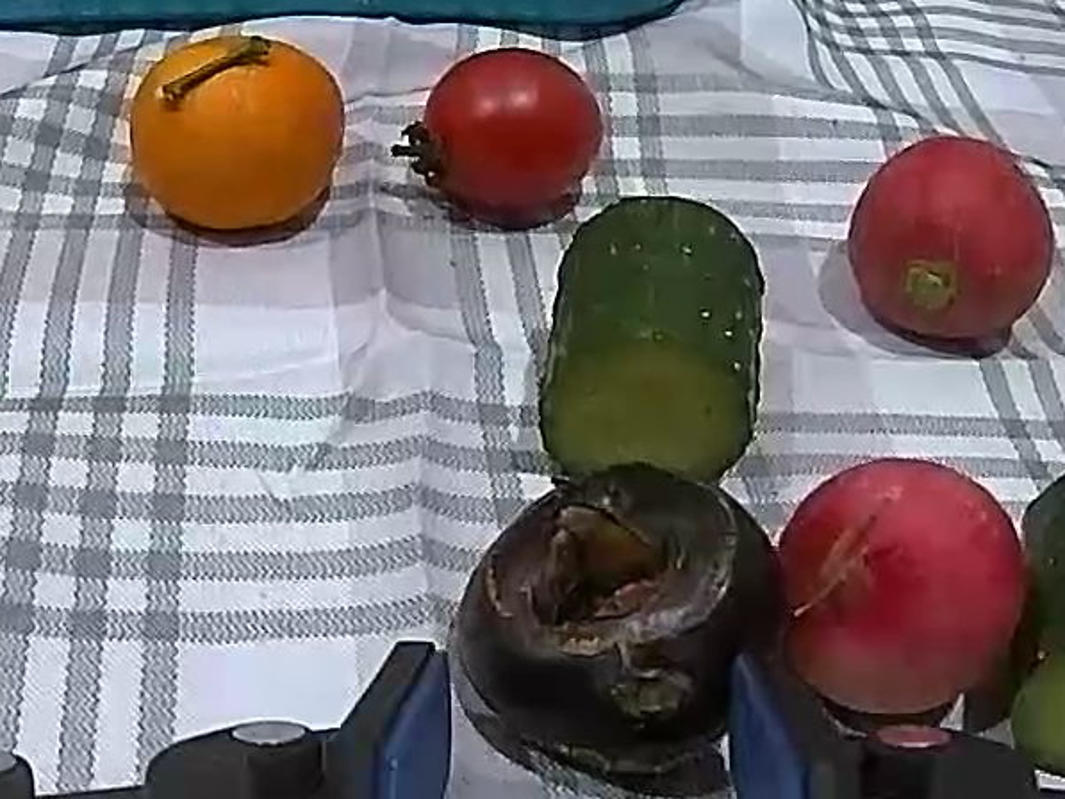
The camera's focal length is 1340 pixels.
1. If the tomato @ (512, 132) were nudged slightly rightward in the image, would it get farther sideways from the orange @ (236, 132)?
yes
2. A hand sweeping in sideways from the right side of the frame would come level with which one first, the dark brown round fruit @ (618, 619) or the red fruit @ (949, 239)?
the red fruit
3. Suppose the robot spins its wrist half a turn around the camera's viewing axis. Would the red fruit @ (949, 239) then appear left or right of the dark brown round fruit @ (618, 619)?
left
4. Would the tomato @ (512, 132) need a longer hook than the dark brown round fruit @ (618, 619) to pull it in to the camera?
yes
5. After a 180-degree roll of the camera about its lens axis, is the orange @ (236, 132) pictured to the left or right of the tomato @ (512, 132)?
right
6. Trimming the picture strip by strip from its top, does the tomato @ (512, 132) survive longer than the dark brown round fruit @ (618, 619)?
no
